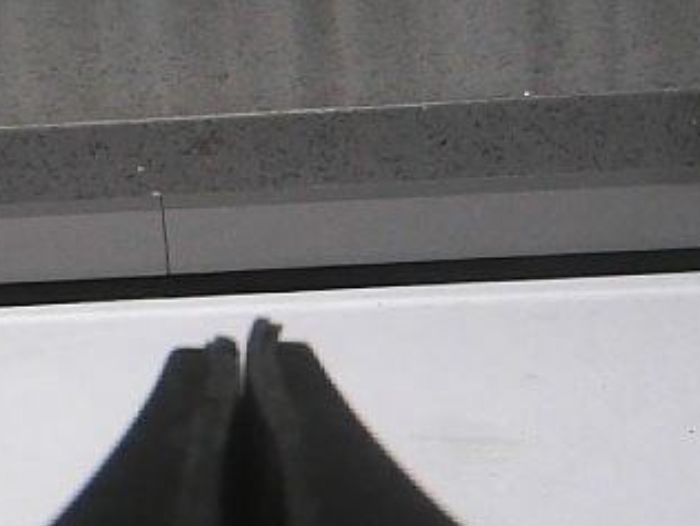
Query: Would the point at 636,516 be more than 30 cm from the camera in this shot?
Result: Yes.
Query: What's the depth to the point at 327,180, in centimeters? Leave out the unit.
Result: 52
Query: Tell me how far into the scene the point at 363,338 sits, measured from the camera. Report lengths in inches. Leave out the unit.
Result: 20
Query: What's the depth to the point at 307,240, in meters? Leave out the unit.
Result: 0.54
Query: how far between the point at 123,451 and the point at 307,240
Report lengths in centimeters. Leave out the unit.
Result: 46
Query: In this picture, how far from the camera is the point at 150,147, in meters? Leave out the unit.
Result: 0.50
